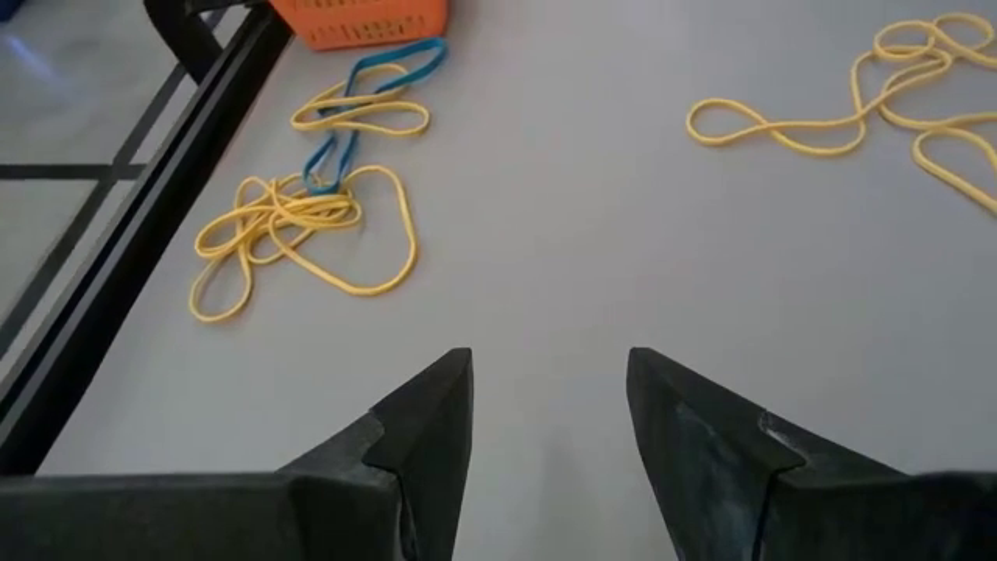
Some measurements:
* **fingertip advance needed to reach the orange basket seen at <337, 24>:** 24.6cm
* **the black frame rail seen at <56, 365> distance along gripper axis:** 9.0cm
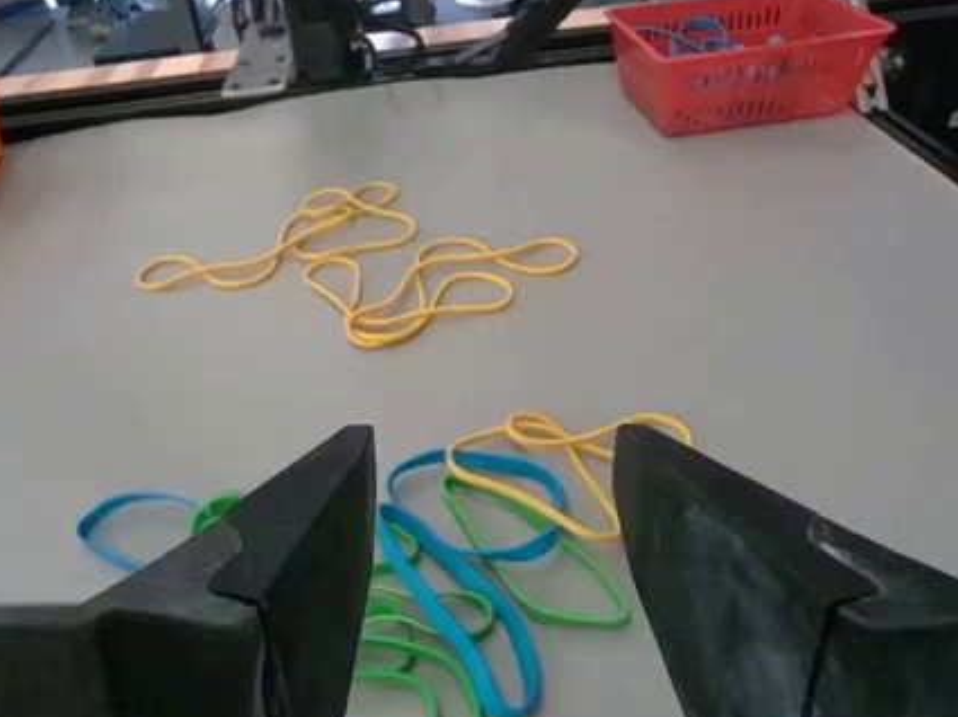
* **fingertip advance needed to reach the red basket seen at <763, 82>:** 38.8cm
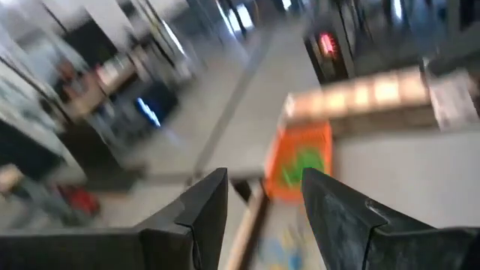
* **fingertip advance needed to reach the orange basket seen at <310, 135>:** 37.3cm
